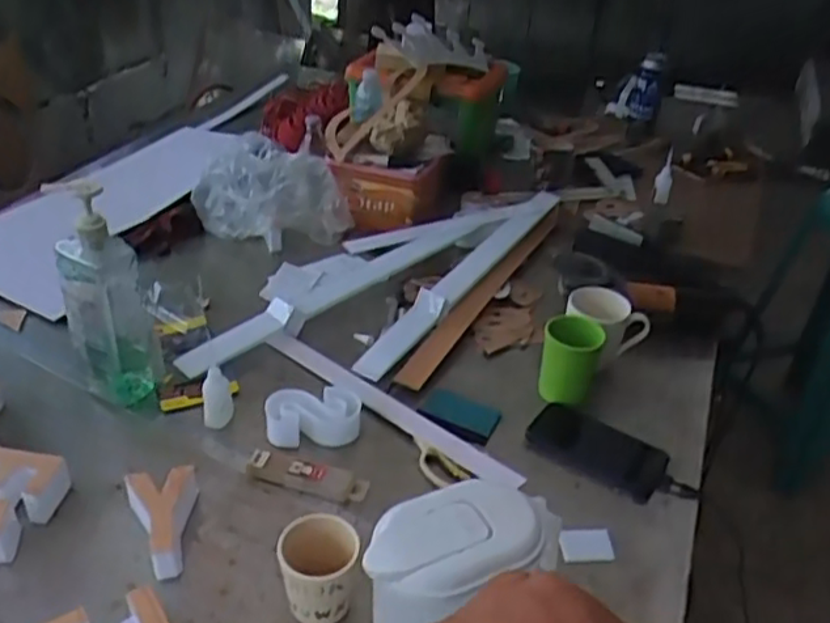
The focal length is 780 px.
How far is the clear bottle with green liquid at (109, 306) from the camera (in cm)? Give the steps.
Edges: (76, 180), (129, 406)
Real span: about 27.9 cm
Span in pixels = sqrt((129 - 76)^2 + (406 - 180)^2) = 232 px
Depth = focal length * real span / span in pixels = 780 * 27.9 / 232 = 93.8 cm
